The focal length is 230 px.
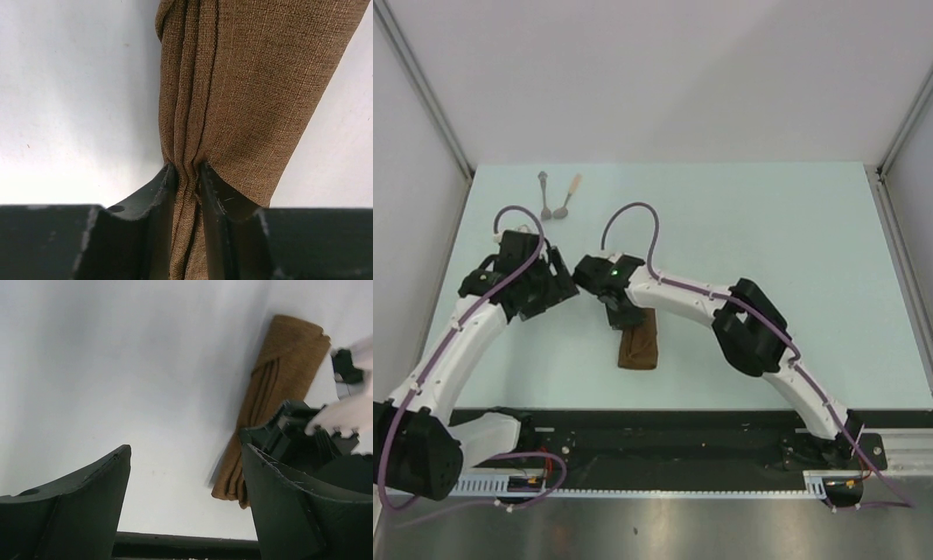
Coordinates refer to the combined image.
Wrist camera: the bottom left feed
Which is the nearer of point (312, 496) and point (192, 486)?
point (312, 496)

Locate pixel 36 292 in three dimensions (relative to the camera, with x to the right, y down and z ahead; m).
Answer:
(-0.132, -0.112, 0.201)

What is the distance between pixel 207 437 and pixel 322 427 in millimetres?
141

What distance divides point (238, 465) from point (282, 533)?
0.223m

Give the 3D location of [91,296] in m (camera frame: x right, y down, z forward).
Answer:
(-0.090, -0.116, 0.214)

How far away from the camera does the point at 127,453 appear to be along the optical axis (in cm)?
14.1

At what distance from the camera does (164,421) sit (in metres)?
0.273

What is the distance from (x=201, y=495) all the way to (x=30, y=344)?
0.266 meters

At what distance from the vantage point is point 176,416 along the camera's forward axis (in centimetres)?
27.6

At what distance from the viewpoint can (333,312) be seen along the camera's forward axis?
297 mm

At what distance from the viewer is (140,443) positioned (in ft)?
0.893

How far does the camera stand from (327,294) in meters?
0.287

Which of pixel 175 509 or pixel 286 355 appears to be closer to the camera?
pixel 286 355

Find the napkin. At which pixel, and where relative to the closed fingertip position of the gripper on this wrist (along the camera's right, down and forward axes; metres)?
(280, 373), offset (0.118, -0.074, 0.133)

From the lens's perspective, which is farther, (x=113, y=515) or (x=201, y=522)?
(x=201, y=522)

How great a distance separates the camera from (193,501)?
1.055 feet

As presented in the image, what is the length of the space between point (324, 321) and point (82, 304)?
0.951 feet

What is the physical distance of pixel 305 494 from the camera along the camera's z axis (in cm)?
7.2
